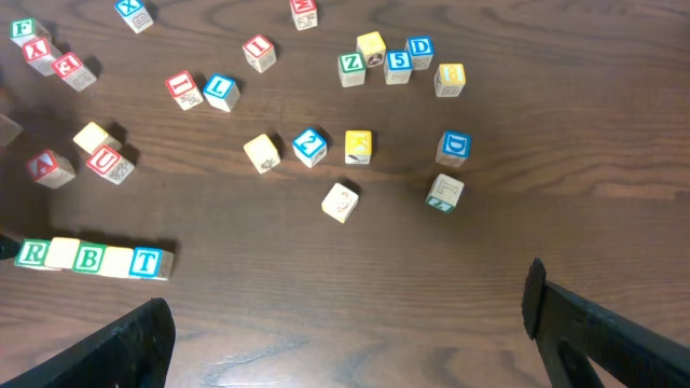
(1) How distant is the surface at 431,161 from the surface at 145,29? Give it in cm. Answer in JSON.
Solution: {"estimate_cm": 44.1}
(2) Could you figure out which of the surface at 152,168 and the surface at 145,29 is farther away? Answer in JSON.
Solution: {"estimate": "surface at 145,29"}
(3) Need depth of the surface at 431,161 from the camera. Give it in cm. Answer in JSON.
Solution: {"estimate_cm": 43.7}
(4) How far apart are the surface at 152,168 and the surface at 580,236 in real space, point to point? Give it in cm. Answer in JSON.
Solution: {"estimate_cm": 52.2}
